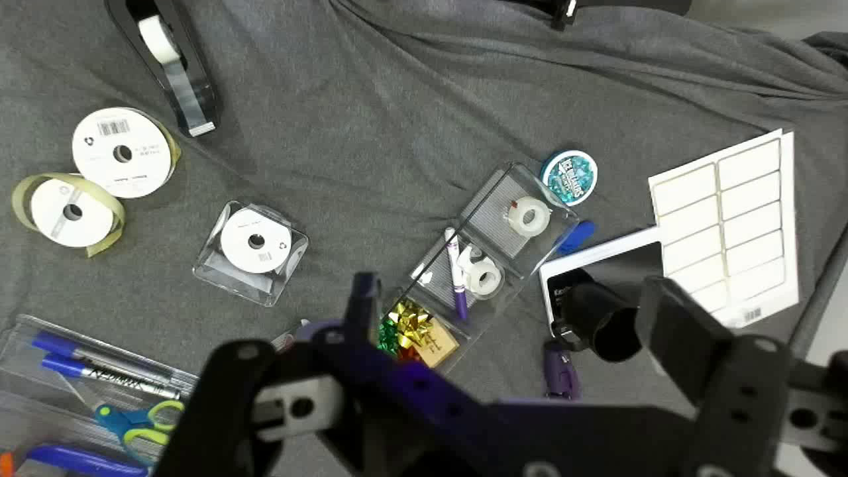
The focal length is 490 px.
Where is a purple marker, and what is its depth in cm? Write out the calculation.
Pixel: (452, 240)
Endpoints: (449, 227), (464, 320)
Size in pixels = √((464 - 449)² + (320 - 227)²) = 94 px
Real size ≈ 13.6 cm
Distance from the camera = focal length · real size / size in pixels = 490 · 13.6 / 94 = 70.9 cm
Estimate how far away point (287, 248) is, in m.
0.62
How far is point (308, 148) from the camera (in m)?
0.60
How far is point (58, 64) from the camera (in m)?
0.52
